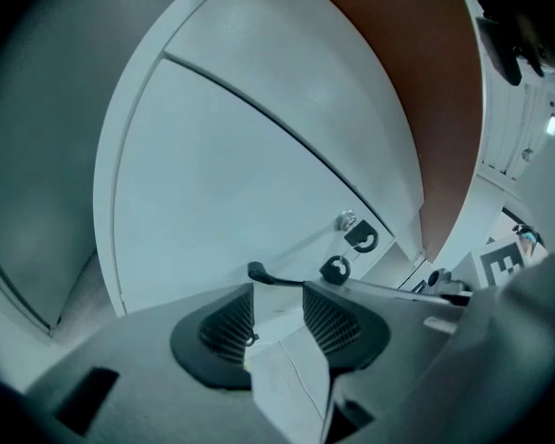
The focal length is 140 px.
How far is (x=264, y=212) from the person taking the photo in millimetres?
87

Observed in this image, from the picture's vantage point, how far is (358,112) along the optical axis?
0.064 m

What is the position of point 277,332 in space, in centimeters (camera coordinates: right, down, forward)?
(0.0, 22.2, 24.7)

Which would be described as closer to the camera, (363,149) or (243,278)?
(363,149)

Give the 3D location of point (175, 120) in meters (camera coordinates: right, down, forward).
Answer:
(-0.044, -0.043, 0.045)

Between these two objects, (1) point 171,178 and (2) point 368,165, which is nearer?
(1) point 171,178

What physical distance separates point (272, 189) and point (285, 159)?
0.018 m

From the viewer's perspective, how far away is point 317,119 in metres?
0.063

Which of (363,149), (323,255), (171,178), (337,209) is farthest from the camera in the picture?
(323,255)

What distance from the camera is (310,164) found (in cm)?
7.8

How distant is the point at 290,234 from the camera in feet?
0.349

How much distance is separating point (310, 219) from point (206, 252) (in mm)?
78

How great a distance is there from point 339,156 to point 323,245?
0.079 meters

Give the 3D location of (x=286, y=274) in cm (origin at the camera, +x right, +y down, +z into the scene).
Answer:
(0.8, 5.2, 13.6)

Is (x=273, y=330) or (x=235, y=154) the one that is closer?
(x=235, y=154)

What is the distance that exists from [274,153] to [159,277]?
12.1 cm

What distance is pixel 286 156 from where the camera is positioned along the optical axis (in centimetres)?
7.1

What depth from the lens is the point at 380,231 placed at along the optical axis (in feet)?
0.518

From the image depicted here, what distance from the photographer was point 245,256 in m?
0.104

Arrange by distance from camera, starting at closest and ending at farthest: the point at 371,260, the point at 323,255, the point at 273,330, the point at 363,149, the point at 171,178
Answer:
1. the point at 171,178
2. the point at 363,149
3. the point at 323,255
4. the point at 371,260
5. the point at 273,330

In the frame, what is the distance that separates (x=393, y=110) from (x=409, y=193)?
108 mm

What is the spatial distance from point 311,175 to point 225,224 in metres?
0.060

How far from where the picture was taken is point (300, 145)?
7.0 cm
